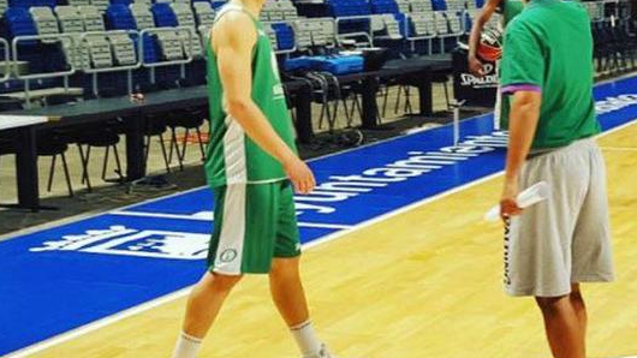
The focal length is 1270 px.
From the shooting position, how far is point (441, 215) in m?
8.27

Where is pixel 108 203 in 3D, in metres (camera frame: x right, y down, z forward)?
(-1.47, 0.17, 9.01)

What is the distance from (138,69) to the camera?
1395cm

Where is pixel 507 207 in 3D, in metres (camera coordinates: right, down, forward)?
(0.56, 0.08, 3.71)

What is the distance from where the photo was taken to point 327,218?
8.25 metres

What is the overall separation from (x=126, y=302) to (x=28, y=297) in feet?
1.71

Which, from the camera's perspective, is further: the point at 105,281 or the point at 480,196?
the point at 480,196

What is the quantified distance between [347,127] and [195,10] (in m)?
3.50

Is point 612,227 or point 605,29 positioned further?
point 605,29

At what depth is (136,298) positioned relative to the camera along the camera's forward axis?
616 centimetres

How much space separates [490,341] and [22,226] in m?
3.93

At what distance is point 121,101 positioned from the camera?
380 inches

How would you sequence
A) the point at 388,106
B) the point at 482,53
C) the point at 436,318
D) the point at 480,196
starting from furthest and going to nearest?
1. the point at 388,106
2. the point at 482,53
3. the point at 480,196
4. the point at 436,318

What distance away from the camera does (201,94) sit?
33.8 ft

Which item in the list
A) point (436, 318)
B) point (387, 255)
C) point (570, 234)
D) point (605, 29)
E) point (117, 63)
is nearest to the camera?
point (570, 234)

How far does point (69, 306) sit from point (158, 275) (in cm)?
71

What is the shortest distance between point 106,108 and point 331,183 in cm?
177

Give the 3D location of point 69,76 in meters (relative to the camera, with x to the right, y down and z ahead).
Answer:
(-2.57, -1.06, 13.28)

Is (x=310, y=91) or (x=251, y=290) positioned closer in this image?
(x=251, y=290)

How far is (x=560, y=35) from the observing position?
378cm

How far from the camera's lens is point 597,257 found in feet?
12.9

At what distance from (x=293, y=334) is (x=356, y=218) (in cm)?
366

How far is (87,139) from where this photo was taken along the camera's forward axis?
9505 mm
